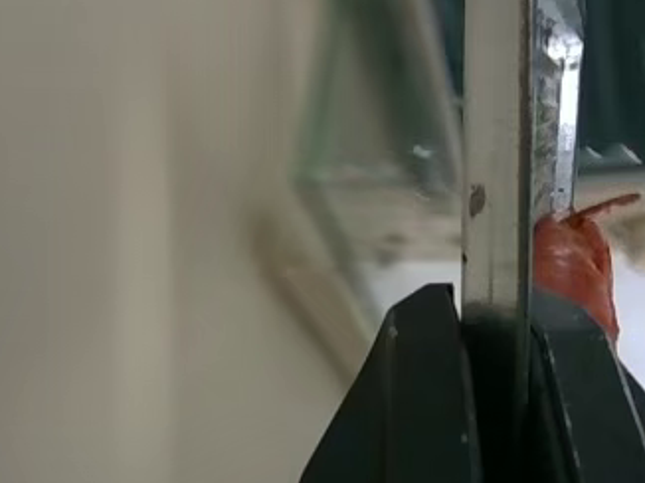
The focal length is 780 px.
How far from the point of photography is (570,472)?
6.0cm

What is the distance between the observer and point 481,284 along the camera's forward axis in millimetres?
74

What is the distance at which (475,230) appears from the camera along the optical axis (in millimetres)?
75

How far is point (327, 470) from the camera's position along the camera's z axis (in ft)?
0.22

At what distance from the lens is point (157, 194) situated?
6.97 inches

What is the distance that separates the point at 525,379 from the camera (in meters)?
0.07

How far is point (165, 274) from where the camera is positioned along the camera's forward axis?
0.18 meters

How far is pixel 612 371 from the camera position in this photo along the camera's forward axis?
6.8 centimetres
